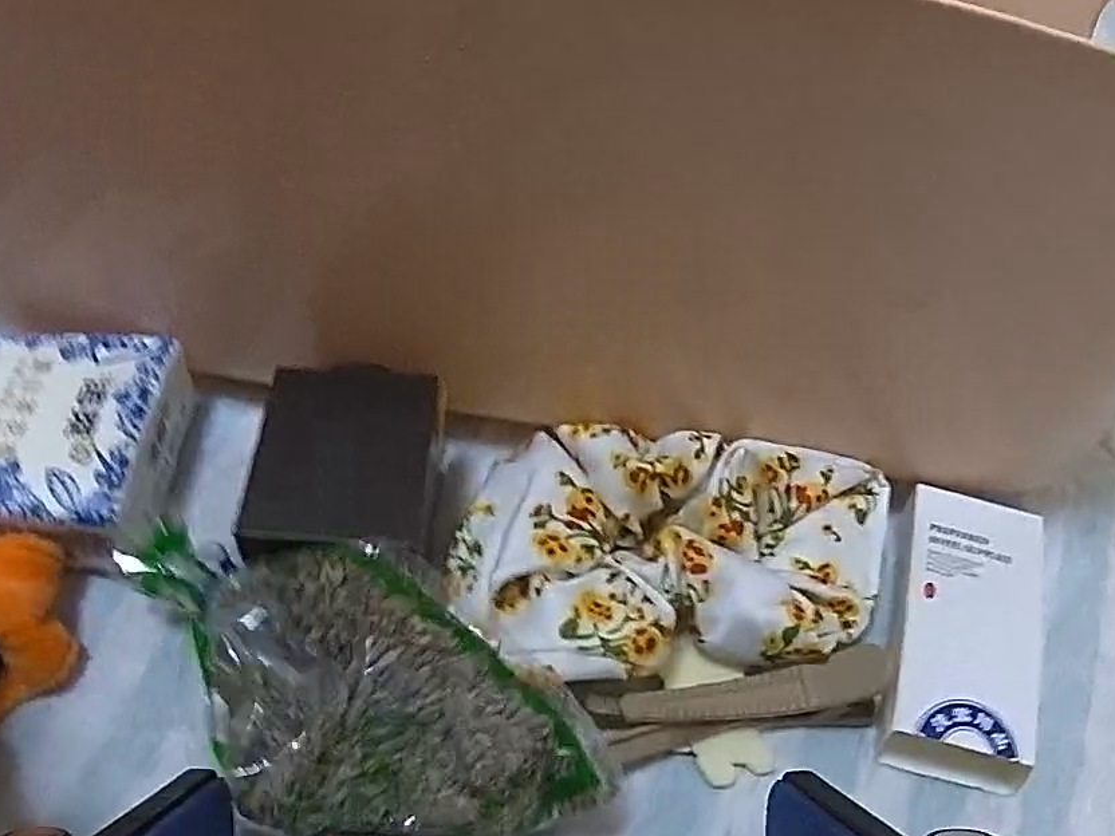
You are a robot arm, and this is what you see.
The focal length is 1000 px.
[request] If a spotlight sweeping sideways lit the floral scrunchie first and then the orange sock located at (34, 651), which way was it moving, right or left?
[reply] Left
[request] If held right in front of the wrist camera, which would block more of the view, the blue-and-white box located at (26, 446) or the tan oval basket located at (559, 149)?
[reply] The tan oval basket
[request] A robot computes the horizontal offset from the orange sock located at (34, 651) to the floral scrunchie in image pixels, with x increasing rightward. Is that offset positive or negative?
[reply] Positive
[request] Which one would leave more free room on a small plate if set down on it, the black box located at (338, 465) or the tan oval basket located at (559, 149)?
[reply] The black box
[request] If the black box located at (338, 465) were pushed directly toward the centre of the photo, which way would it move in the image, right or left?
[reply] Right
